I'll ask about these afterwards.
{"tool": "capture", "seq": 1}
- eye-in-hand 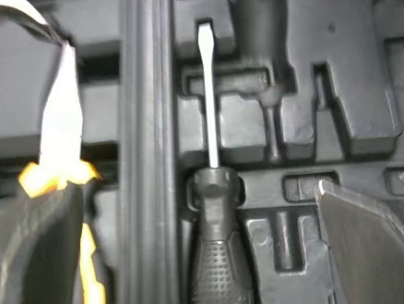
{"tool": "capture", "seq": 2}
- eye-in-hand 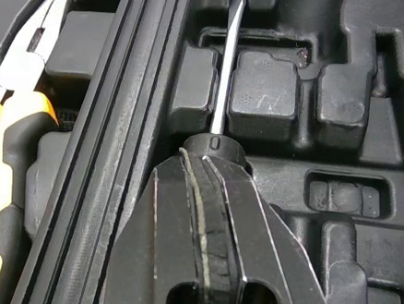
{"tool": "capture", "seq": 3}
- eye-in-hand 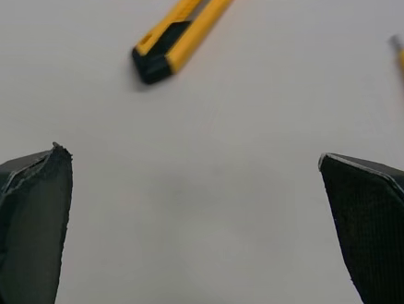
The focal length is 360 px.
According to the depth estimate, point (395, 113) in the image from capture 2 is 12.1 centimetres from the camera.
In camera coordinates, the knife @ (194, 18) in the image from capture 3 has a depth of 26.0 centimetres.
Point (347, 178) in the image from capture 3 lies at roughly 8.8 centimetres from the camera.
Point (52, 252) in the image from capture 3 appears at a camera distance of 7.6 centimetres.
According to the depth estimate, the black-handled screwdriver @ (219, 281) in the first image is 14.7 centimetres from the camera.
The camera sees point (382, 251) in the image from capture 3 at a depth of 7.3 centimetres.
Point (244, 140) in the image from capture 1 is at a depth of 16.9 centimetres.
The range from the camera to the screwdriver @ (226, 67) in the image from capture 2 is 12.6 centimetres.
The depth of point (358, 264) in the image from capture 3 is 8.2 centimetres.
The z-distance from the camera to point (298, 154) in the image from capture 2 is 11.9 centimetres.
